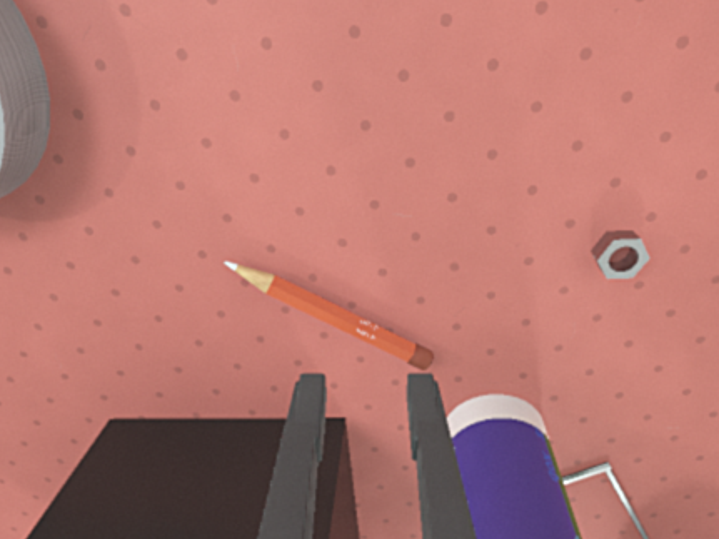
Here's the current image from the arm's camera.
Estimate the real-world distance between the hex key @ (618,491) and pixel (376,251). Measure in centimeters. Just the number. 18.0
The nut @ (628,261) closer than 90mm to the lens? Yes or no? no
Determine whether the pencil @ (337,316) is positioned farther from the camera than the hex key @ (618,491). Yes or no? no
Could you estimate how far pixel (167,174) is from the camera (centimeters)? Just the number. 19.0
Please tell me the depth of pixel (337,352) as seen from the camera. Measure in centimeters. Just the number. 22.2
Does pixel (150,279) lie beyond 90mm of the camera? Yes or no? yes
